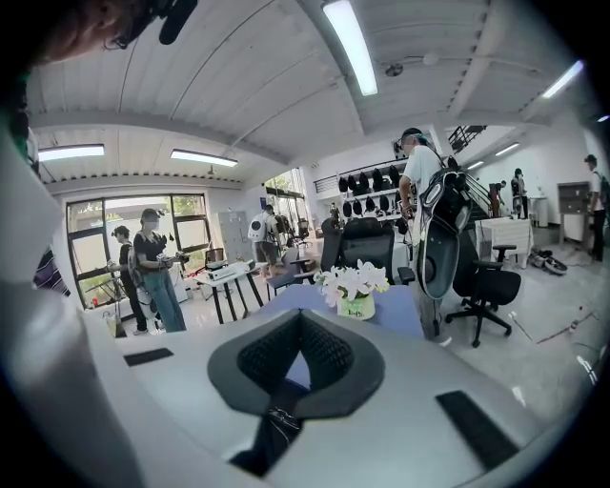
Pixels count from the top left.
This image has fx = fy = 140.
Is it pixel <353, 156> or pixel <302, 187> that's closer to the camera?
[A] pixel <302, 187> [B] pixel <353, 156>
A
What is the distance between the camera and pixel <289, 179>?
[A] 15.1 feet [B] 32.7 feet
A
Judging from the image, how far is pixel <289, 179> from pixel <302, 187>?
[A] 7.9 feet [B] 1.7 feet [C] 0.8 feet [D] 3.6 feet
B
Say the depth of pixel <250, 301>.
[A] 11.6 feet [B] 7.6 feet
B
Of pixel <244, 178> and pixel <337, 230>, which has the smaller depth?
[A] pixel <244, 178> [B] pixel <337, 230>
B
